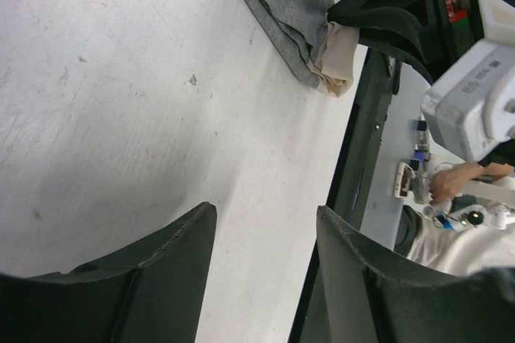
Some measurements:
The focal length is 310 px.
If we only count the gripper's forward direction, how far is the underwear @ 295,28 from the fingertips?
Roughly 12.9 cm

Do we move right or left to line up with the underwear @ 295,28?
Right

